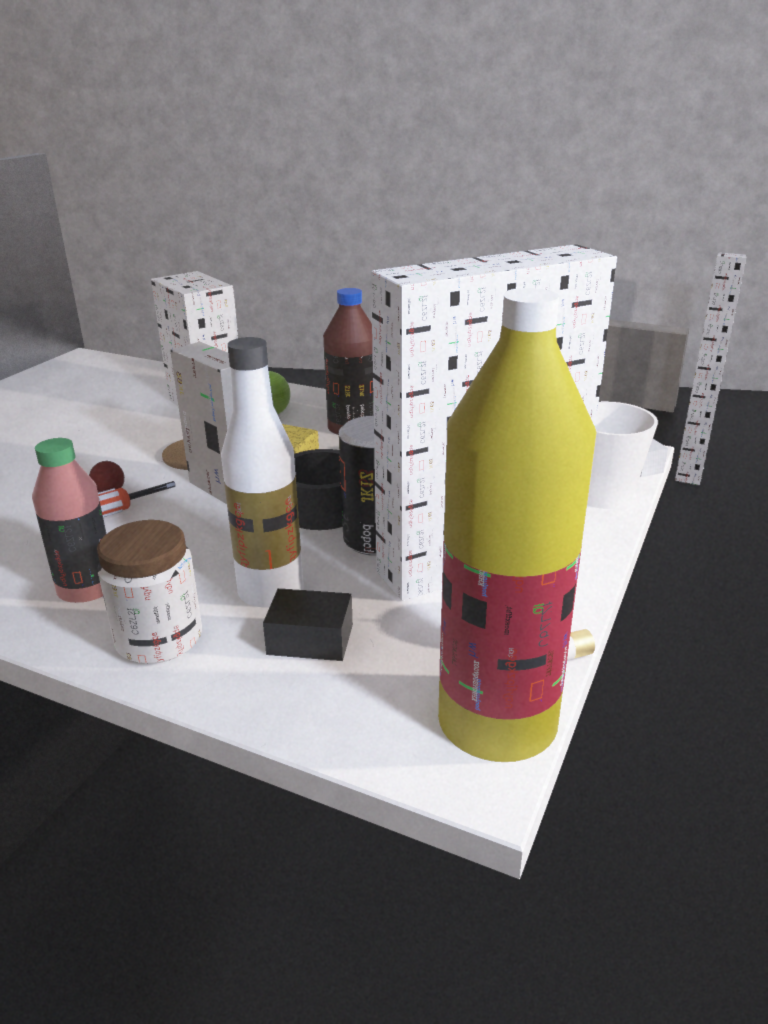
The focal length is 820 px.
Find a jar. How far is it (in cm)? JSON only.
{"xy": [149, 591], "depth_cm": 61.9}
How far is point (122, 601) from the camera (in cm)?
62.3
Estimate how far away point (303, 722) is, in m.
0.600
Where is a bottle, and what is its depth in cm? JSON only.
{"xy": [513, 538], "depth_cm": 47.5}
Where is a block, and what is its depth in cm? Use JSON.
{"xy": [308, 624], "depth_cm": 64.8}
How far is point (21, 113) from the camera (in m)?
3.255
